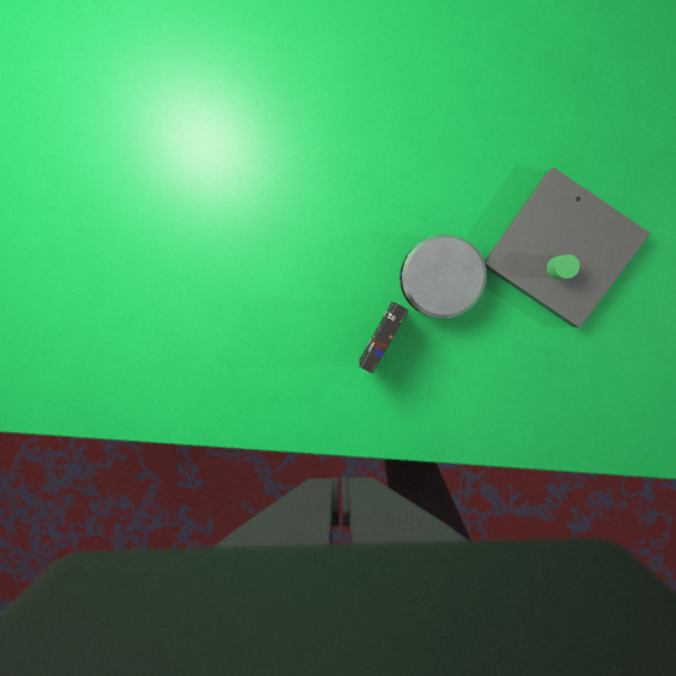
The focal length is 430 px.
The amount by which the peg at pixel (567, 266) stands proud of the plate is 0.8 in.
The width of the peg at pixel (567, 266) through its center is 0.9 in.
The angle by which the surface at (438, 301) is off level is 0°.
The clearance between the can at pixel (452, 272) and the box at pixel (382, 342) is 0.3 in.
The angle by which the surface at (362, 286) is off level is 0°.
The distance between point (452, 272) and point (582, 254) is 5.5 in.
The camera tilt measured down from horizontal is 84°.
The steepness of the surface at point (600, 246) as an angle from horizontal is 0°.
